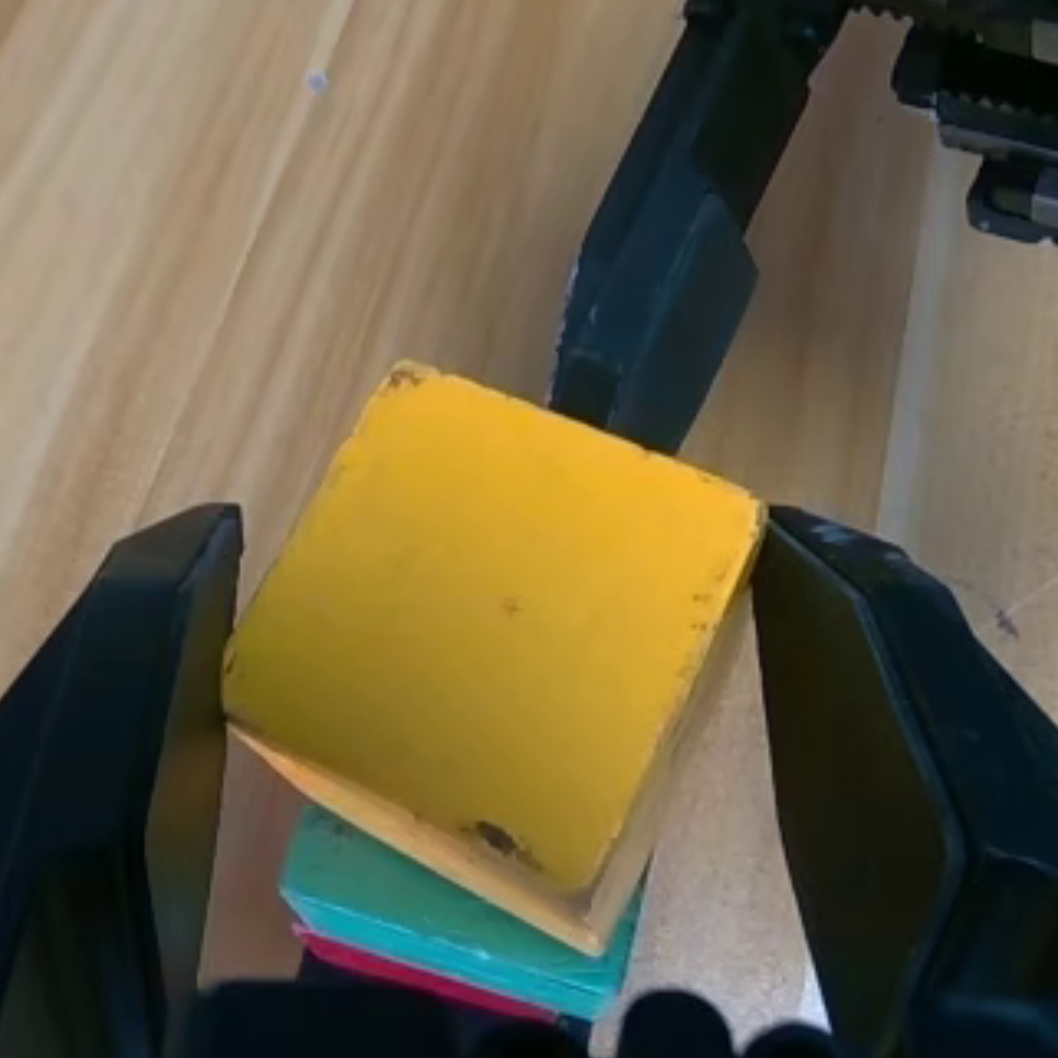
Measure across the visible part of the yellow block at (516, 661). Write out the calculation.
Actual size: about 4.0 cm
Edges: (273, 564), (679, 726)
Size in pixels = sqrt((679 - 273)^2 + (726 - 564)^2) = 437 px
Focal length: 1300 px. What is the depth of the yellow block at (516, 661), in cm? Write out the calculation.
Distance = focal length * actual size / size in pixels = 1300 * 4.0 / 437 = 11.9 cm
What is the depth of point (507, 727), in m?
0.111
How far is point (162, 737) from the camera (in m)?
0.090
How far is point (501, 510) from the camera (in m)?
0.121
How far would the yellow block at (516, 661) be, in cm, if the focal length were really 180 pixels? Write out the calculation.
Distance = focal length * actual size / size in pixels = 180 * 4.0 / 437 = 1.6 cm
